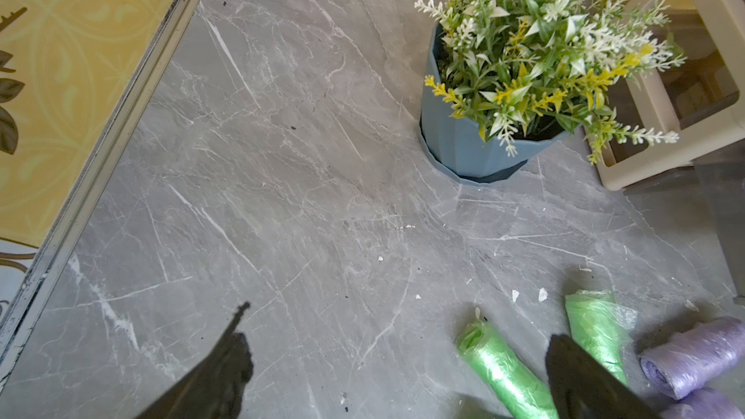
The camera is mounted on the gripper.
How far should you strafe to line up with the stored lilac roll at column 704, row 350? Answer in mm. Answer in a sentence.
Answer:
The arm's lateral step to align the jaws with the stored lilac roll at column 704, row 350 is 283 millimeters to the right.
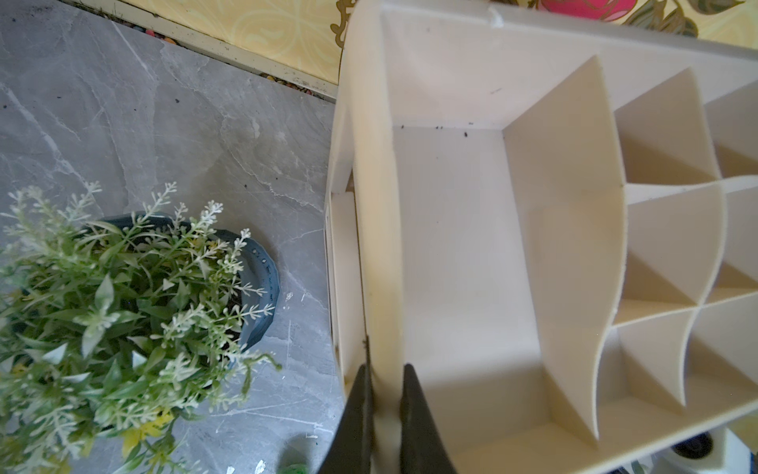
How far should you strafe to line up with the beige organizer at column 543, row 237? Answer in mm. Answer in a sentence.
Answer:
The arm's lateral step to align the jaws with the beige organizer at column 543, row 237 is 82 millimeters to the right.
